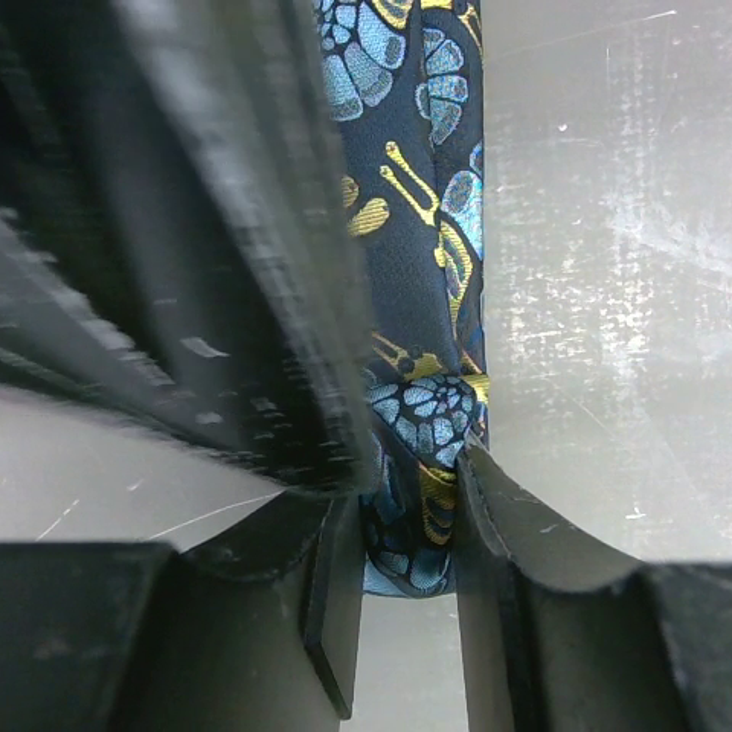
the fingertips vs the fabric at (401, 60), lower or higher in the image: Lower.
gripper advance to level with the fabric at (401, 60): 1.9 inches.
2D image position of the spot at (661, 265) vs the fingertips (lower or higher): Higher.
